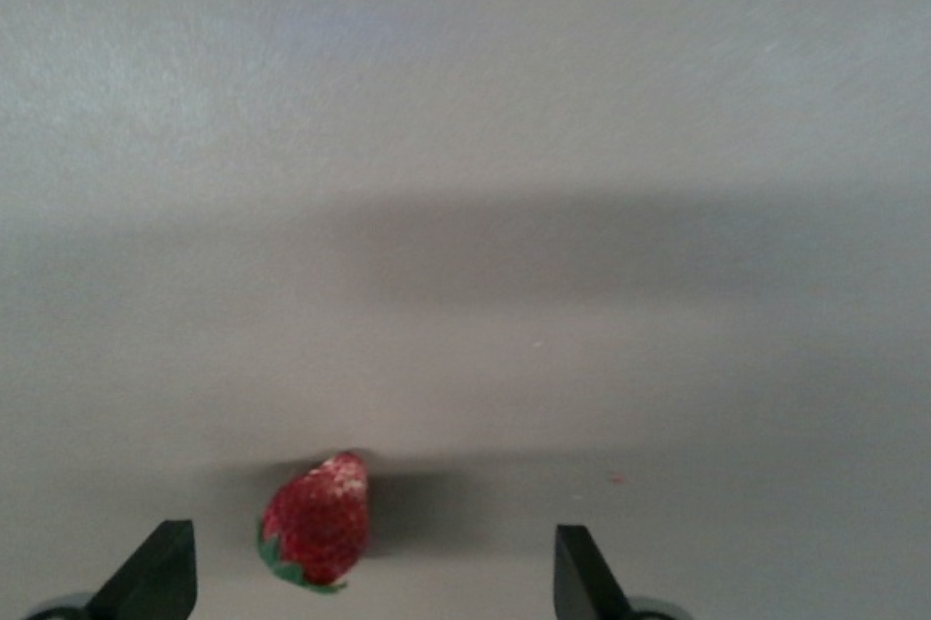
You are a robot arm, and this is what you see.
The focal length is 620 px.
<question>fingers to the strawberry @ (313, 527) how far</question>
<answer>0.8in</answer>
